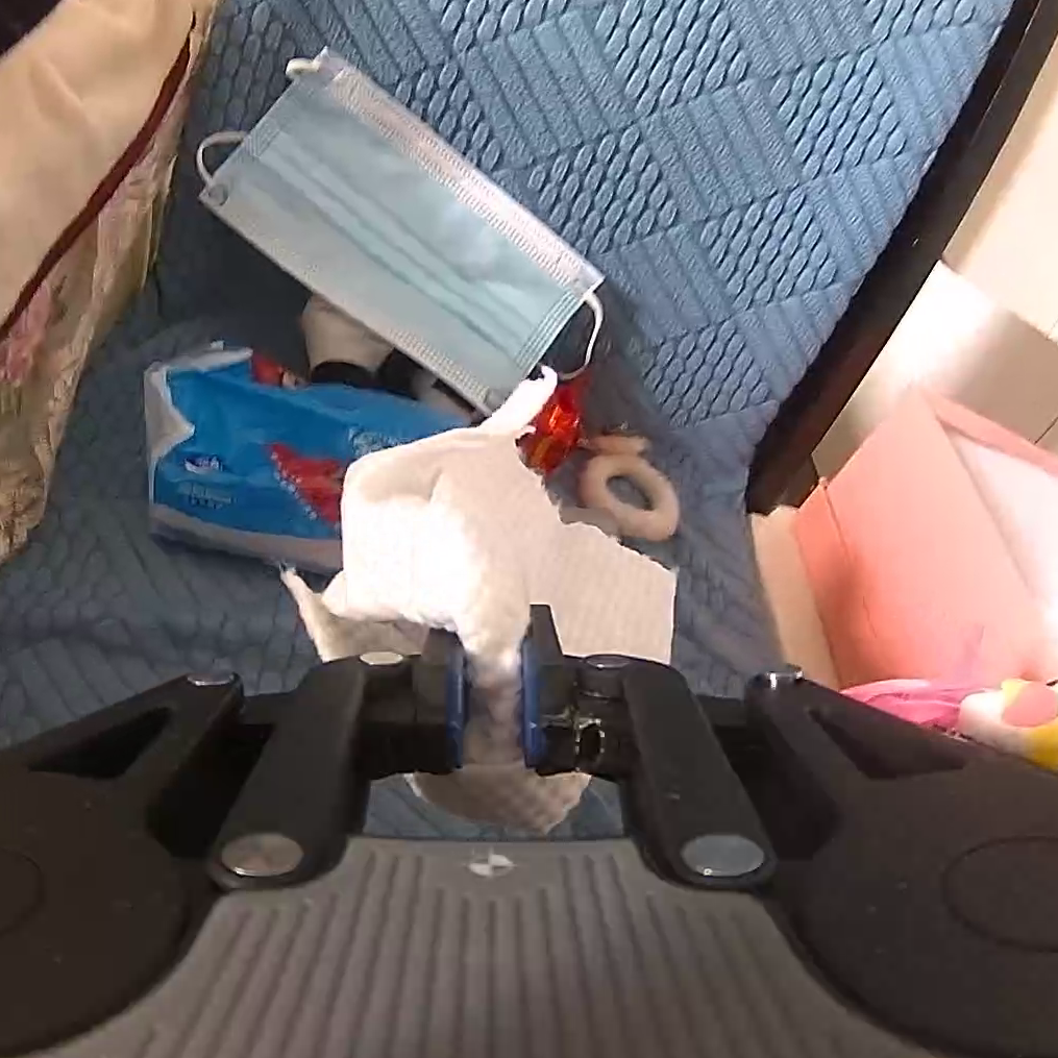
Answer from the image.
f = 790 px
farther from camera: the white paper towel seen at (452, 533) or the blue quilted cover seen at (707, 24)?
The blue quilted cover
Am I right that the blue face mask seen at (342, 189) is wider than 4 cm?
Yes
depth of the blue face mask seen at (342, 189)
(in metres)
About 0.36 m
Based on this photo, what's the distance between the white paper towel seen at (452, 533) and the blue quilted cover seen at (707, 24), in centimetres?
About 29 cm
